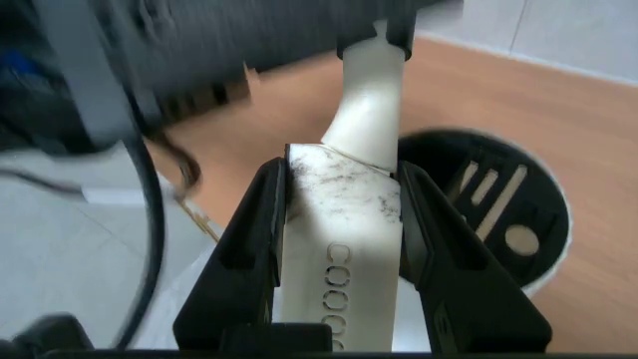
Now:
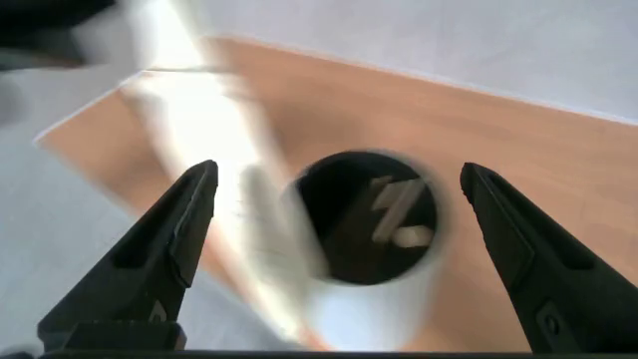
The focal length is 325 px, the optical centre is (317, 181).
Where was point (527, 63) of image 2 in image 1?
[627, 35]
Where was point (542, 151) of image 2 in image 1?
[634, 141]
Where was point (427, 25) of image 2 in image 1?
out of view
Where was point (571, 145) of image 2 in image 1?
out of view
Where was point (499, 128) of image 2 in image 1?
[578, 112]
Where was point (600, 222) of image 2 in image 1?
out of view
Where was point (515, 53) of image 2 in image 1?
[612, 22]
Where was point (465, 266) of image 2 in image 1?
hidden
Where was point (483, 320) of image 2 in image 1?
[563, 334]
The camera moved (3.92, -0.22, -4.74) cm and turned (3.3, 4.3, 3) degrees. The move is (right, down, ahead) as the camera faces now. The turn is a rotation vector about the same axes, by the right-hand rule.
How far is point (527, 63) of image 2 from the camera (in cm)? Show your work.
Same point in image 1: (627, 35)
Lens distortion: small
Without the rotation = (627, 35) rotated by (-3.3, -4.3, -3) degrees = (570, 51)
Parallax in x = 570 - 527 = 43 px
Pixels from centre = 570 - 317 = 253 px
Depth = (focal length × move right - pixels from centre × move ahead) / parallax = (325 × 3.92 - 253 × (-4.74)) / 43 = (1274 - (-1199.22)) / 43 = 2473.22 / 43 = 57.5 cm
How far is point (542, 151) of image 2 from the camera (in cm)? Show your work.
Same point in image 1: (634, 141)
Lens distortion: small
Without the rotation = (634, 141) rotated by (-3.3, -4.3, -3) degrees = (586, 147)
Parallax in x = 586 - 542 = 44 px
Pixels from centre = 586 - 317 = 269 px
Depth = (focal length × move right - pixels from centre × move ahead) / parallax = (325 × 3.92 - 269 × (-4.74)) / 44 = (1274 - (-1275.06)) / 44 = 2549.06 / 44 = 57.9 cm
